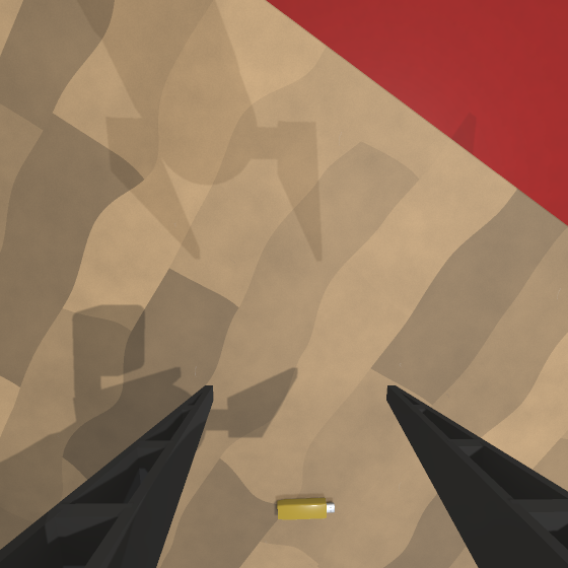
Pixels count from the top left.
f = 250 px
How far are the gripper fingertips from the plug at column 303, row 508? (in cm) ~16.3 cm
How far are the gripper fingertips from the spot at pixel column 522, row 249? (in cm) ~19.0 cm
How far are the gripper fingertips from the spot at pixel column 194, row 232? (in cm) ~12.6 cm
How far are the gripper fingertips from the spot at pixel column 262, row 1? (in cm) ~22.6 cm
